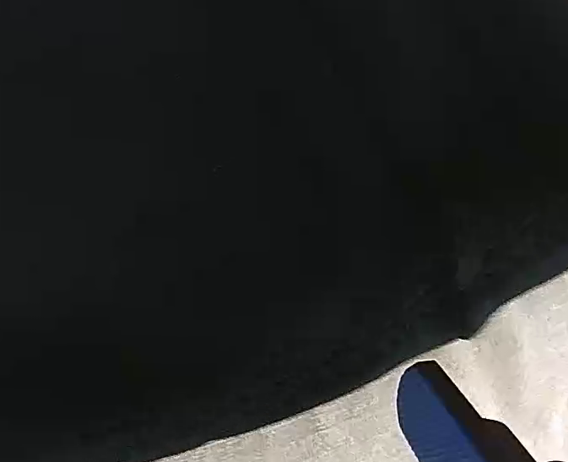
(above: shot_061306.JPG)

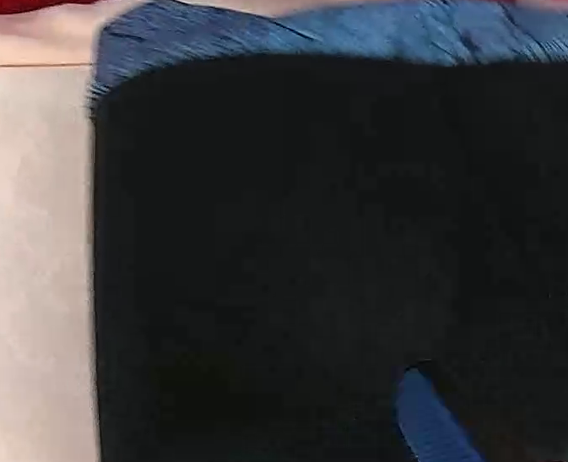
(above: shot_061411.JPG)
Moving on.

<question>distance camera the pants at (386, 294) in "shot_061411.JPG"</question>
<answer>The camera is separated from the pants at (386, 294) in "shot_061411.JPG" by 16.0 cm.</answer>
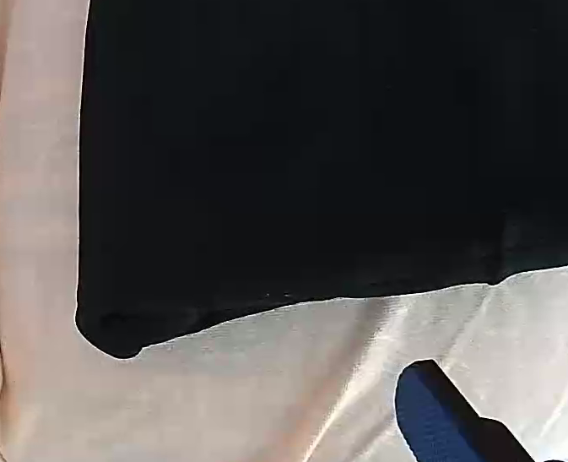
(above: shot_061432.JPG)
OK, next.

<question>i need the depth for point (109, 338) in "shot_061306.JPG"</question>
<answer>The estimated depth of point (109, 338) in "shot_061306.JPG" from the camera is 11.4 cm.</answer>
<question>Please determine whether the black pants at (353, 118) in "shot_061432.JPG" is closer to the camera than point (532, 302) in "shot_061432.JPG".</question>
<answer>Yes</answer>
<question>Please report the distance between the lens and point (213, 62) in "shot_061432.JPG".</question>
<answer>The camera sees point (213, 62) in "shot_061432.JPG" at a depth of 20.9 cm.</answer>
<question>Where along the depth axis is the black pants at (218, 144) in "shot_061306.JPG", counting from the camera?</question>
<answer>The black pants at (218, 144) in "shot_061306.JPG" sits 12.6 cm from the camera.</answer>
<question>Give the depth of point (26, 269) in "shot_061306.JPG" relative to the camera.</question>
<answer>Seen from the camera, point (26, 269) in "shot_061306.JPG" lies at a depth of 11.5 cm.</answer>
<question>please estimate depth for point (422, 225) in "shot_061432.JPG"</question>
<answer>The picture puts point (422, 225) in "shot_061432.JPG" at a depth of 20.5 cm.</answer>
